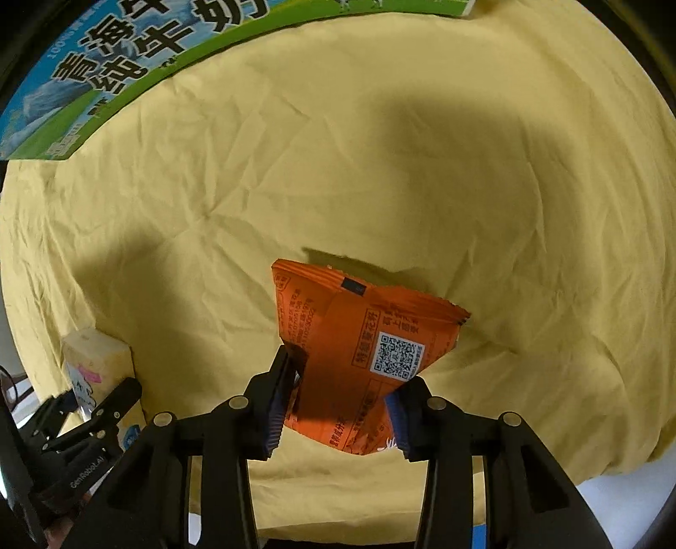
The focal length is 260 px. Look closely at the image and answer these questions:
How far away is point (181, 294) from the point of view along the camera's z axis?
140 mm

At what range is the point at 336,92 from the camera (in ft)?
0.350

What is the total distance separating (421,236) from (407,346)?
0.196ft

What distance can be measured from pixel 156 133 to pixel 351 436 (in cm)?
20.4

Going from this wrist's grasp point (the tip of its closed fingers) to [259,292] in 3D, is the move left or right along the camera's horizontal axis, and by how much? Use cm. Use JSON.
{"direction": "left", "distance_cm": 4.1}

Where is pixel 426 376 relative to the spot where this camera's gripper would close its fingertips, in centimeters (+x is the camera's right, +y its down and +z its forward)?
(4.9, 1.3, 0.3)

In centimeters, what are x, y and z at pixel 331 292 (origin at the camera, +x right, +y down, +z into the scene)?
(-0.1, 0.2, 8.8)

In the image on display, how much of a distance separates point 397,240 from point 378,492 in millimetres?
187

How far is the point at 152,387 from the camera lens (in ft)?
0.511

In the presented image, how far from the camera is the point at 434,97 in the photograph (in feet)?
0.331

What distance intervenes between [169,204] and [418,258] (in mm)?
145

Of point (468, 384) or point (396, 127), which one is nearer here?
point (396, 127)

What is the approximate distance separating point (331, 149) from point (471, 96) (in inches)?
3.29

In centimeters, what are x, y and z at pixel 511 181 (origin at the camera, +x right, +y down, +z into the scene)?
(9.1, -5.4, 10.5)

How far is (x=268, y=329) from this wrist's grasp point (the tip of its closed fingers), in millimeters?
40

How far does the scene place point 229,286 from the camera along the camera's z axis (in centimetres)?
13.5

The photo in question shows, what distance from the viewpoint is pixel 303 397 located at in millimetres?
92

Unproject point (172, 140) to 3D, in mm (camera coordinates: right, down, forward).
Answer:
(-101, -91, 120)

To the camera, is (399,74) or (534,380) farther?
(534,380)

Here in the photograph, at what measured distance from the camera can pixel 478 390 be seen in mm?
129

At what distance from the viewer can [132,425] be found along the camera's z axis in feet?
0.454

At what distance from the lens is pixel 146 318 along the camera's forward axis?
0.146 meters

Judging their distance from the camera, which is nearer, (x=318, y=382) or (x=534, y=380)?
(x=318, y=382)

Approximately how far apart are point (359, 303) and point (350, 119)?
0.299 feet

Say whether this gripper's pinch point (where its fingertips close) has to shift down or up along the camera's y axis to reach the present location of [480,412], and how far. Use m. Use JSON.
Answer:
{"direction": "down", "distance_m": 0.042}
